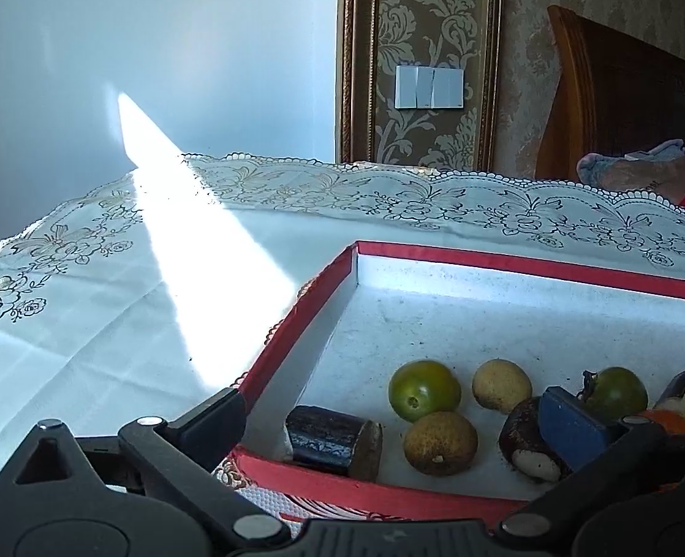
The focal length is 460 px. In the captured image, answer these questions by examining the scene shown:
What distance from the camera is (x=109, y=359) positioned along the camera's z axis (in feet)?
0.830

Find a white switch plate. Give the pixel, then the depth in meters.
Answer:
[426, 87], 0.869 meters

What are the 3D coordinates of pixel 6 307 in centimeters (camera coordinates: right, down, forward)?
(-27.9, 2.3, 30.2)

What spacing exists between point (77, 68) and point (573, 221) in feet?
2.629

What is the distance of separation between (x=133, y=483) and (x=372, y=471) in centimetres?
10.9

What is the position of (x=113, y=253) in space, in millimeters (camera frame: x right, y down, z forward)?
(-213, -23, 387)

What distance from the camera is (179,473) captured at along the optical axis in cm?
7.6

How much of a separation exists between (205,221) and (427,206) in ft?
0.765

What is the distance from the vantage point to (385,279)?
1.044 feet

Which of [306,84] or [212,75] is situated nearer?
[212,75]

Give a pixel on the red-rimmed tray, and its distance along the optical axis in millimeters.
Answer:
(546, 269), 288 millimeters

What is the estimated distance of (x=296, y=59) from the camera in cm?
78.4

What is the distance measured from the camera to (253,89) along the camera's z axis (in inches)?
31.09

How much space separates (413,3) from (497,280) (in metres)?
0.726

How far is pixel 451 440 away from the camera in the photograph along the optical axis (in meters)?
0.173

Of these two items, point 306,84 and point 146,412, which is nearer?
point 146,412

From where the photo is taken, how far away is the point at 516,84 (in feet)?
3.387

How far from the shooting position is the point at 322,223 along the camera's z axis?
0.436 metres

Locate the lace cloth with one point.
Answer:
[92,266]

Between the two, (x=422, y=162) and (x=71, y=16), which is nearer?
(x=71, y=16)
